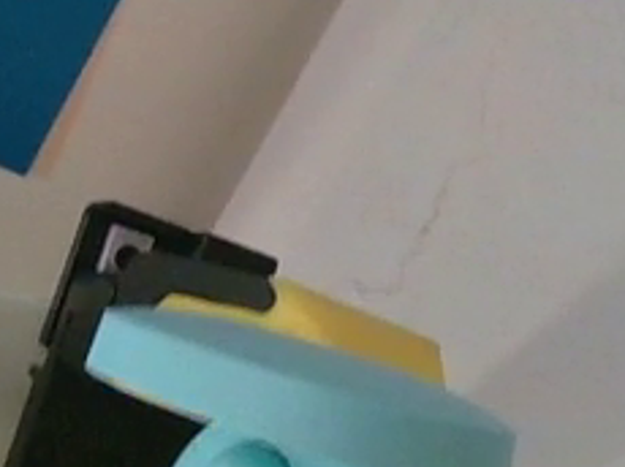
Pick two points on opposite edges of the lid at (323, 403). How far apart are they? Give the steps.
True size ≈ 5.4 cm
Opposite edges: (97, 337), (511, 459)
Size in pixels = √((511 − 97)² + (459 − 337)²) = 432 px
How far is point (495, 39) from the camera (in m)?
0.64
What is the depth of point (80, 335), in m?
0.22
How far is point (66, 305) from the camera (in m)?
0.22
